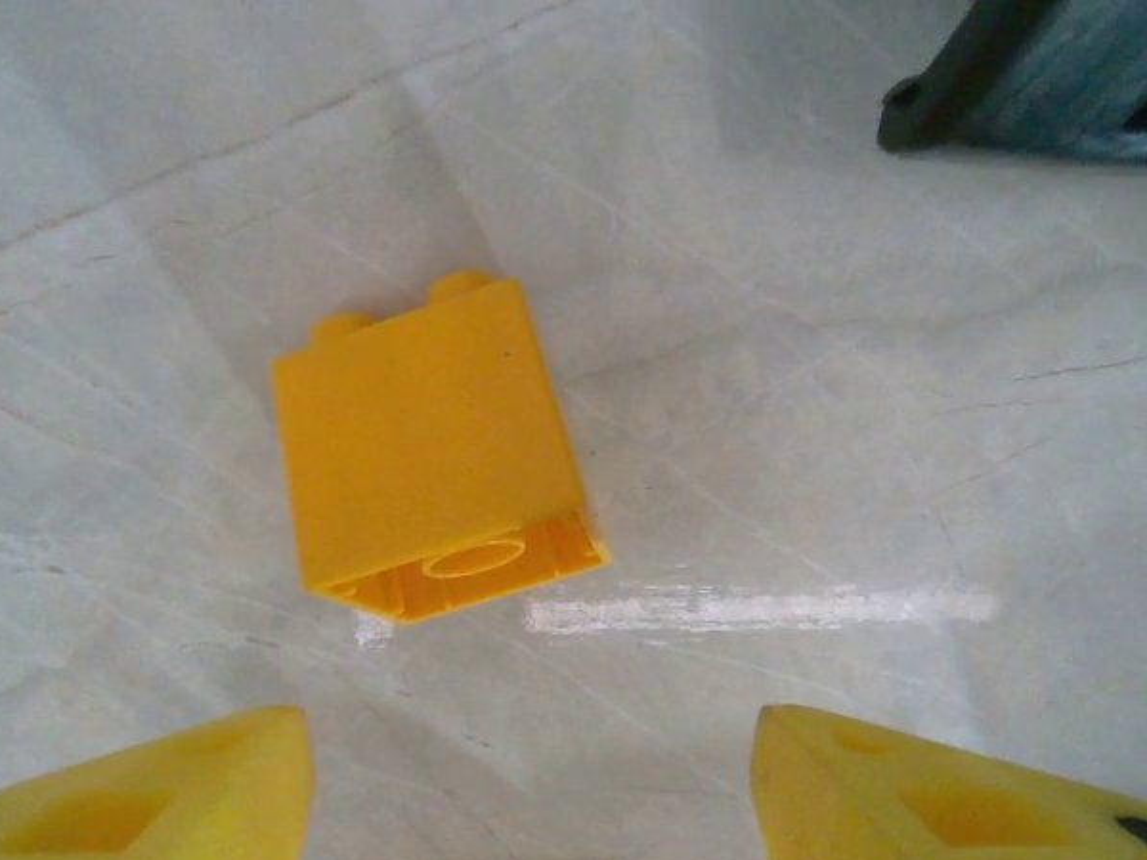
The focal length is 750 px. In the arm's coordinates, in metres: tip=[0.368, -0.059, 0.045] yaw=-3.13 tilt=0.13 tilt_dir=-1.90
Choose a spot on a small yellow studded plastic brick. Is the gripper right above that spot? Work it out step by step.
Small yellow studded plastic brick: pixel (425, 450)
Where the gripper would land: (523, 629)
Offset right in the image: about -0.011 m
Offset up in the image: about 0.037 m
Image right, in the arm's axes = (cos(yaw), sin(yaw)) = (cos(-3.13), sin(-3.13)) = (-1.000, -0.012)
Image up, in the arm's axes = (-sin(yaw), cos(yaw)) = (0.012, -1.000)
Move = offset right * image right + offset up * image up = -0.011 * (-1.000, -0.012) + 0.037 * (0.012, -1.000) = (0.011, -0.037) m
Goal = tip + move = (0.368, -0.059) + (0.011, -0.037) = (0.379, -0.096) m
Distance to move = sqrt(0.011^2 + (-0.037)^2) = 0.039 m
Lined up (within 0.02 m)? 0.039 >= 0.02, so no
